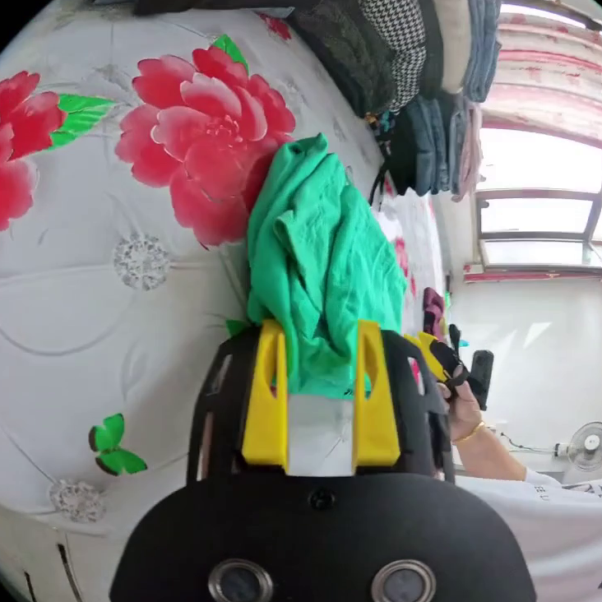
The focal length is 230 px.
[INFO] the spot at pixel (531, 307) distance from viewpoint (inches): 61.4
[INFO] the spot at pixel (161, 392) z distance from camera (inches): 4.2
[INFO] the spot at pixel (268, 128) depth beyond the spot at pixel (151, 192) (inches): 2.8
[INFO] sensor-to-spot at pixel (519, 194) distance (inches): 56.3
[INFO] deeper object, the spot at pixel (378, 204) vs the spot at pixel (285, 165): spot at pixel (378, 204)
